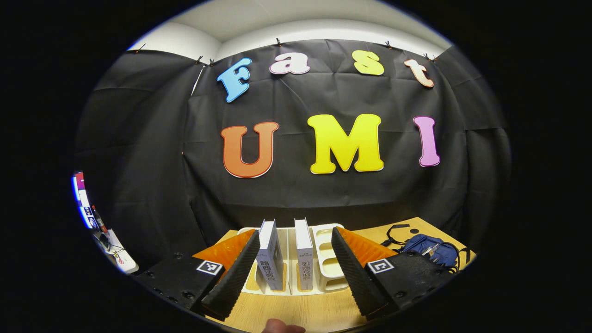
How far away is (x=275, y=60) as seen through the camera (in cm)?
57.9

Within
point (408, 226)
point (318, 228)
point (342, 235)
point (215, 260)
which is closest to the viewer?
point (215, 260)

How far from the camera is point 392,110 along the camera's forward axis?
524mm

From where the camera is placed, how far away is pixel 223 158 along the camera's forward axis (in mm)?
626

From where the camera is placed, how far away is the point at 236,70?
61.7 cm

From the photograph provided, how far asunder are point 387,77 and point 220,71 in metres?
0.955

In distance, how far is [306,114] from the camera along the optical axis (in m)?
0.585

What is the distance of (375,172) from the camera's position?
0.564 meters

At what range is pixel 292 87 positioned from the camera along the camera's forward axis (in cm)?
58.0

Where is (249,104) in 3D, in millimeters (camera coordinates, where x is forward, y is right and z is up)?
(606, -221, 344)

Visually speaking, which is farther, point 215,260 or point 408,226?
point 408,226

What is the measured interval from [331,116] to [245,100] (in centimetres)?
41.5

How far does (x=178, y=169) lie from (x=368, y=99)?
0.988 m

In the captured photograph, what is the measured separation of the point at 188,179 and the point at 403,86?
1.229 meters

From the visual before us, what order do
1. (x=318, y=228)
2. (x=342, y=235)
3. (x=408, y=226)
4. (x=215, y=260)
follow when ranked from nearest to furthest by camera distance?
(x=215, y=260) → (x=342, y=235) → (x=318, y=228) → (x=408, y=226)

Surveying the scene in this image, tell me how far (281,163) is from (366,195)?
0.400 meters

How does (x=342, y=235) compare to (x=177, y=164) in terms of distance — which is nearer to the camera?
(x=342, y=235)

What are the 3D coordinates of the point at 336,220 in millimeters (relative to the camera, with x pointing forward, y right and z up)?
(602, 185, -267)

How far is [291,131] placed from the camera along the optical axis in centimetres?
59.6

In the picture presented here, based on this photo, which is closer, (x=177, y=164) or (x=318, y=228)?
(x=318, y=228)

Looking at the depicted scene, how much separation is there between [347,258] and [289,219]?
56.3 centimetres

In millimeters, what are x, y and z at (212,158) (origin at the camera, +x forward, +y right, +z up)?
(620, -399, 52)

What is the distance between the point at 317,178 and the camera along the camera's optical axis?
596mm
